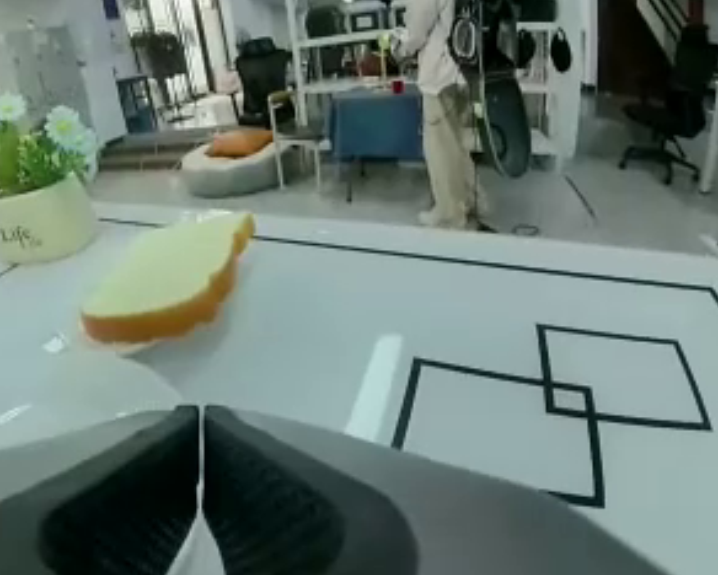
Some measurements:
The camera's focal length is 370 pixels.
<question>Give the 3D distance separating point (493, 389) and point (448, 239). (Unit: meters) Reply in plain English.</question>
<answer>The real-world distance between point (493, 389) and point (448, 239) is approximately 0.16 meters.</answer>
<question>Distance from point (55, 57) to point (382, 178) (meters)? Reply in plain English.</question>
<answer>Measured point to point, point (382, 178) and point (55, 57) are 3.84 meters apart.</answer>
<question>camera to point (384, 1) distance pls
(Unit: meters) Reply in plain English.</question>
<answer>Point (384, 1) has a depth from the camera of 2.45 meters.</answer>
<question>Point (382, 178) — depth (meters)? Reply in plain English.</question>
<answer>Looking through the camera, point (382, 178) is about 2.70 meters away.</answer>
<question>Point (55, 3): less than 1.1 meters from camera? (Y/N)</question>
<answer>N</answer>
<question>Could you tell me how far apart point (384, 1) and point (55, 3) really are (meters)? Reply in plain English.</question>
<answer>Measured in 3D, the distance from point (384, 1) to point (55, 3) is 4.02 meters.</answer>
